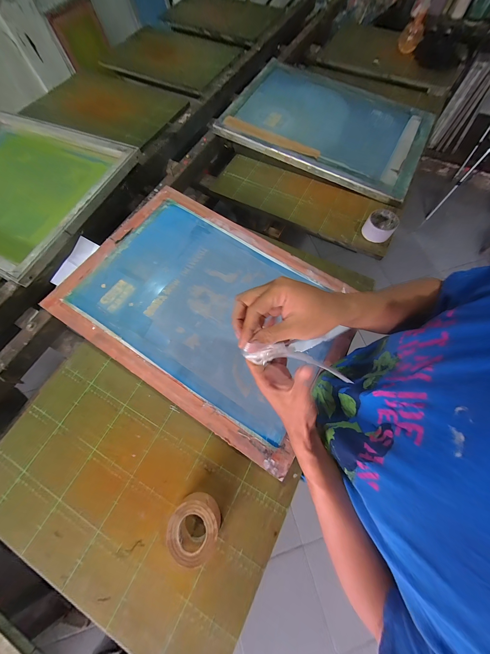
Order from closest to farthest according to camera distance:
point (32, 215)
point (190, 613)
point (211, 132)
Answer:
1. point (190, 613)
2. point (32, 215)
3. point (211, 132)

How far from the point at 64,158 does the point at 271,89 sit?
0.755 metres

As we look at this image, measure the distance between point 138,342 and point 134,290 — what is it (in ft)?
0.458

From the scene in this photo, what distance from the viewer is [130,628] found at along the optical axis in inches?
14.69

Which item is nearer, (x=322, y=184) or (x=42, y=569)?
(x=42, y=569)

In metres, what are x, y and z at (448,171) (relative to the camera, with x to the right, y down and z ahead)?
(1.757, -1.342, 1.925)

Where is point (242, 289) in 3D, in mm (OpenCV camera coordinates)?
(-7, -94, 562)

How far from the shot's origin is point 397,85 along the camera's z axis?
0.921 meters

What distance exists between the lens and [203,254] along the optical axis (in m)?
0.592

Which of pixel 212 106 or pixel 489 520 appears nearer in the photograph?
pixel 489 520

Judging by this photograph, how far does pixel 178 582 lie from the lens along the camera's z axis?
0.399m

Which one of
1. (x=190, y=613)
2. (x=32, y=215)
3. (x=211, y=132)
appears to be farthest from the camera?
(x=211, y=132)

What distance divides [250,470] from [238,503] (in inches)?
2.34

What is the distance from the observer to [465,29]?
4.425 ft

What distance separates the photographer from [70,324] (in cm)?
51.4

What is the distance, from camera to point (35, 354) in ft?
1.835

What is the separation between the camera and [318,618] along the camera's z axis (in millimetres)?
1087

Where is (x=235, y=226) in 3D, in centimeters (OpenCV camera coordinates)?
(-2.7, -28.2, 62.2)

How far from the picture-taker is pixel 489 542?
5.30 inches

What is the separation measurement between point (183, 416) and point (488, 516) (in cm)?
47.0

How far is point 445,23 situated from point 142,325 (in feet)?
8.052

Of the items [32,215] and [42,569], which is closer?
[42,569]
